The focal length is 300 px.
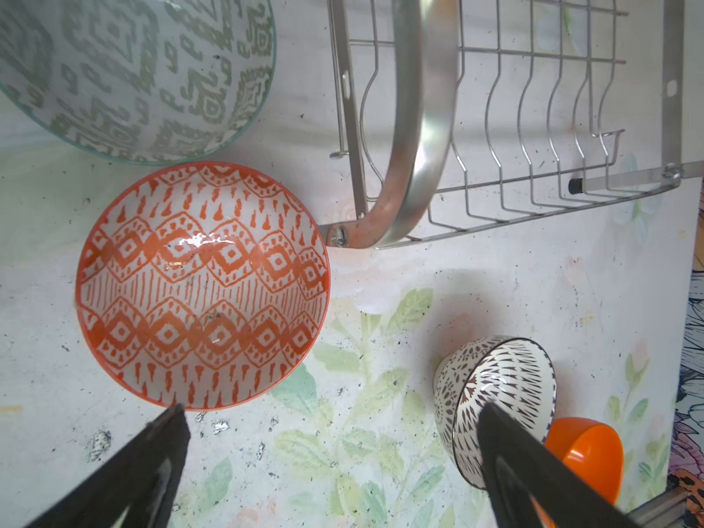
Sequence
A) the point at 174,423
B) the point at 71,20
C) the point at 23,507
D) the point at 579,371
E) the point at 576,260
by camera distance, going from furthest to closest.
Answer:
1. the point at 579,371
2. the point at 576,260
3. the point at 23,507
4. the point at 71,20
5. the point at 174,423

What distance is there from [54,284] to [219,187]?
11.0 cm

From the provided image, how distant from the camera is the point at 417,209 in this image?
0.099 m

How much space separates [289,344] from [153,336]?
7.3cm

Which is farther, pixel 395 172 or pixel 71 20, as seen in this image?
pixel 71 20

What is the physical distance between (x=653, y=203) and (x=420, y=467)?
436 mm

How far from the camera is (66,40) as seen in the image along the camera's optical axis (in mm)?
131

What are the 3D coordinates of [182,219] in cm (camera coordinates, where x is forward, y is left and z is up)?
(16.1, 9.6, 2.4)

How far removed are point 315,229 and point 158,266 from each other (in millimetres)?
91

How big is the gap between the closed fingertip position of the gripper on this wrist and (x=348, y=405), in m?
0.165

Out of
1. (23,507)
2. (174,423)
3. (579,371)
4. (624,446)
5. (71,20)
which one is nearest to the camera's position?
(174,423)

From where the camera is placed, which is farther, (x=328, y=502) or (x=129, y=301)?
(x=328, y=502)

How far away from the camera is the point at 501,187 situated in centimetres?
29.6

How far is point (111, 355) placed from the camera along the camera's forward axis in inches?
5.31

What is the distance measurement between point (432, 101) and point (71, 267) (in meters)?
0.205

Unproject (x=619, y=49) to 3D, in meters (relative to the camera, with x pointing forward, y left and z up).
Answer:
(0.351, -0.304, 0.230)

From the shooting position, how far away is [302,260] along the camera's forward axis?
0.179 metres

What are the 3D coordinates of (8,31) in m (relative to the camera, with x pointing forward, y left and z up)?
(0.109, 0.140, 0.089)

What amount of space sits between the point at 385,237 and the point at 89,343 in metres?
0.138

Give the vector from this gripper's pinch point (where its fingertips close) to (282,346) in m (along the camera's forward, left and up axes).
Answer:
(0.081, 0.035, 0.002)

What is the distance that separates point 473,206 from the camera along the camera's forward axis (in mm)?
283

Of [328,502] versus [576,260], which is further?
[576,260]

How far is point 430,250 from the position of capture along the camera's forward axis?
0.268 metres

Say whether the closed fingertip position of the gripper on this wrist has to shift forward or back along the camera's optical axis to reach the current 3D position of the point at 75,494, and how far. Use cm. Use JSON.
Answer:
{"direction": "back", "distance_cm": 4.0}

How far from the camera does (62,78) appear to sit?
0.128m

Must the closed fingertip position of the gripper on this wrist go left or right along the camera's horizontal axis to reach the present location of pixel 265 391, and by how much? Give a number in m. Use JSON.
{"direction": "left", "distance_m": 0.041}

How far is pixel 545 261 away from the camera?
0.335 m
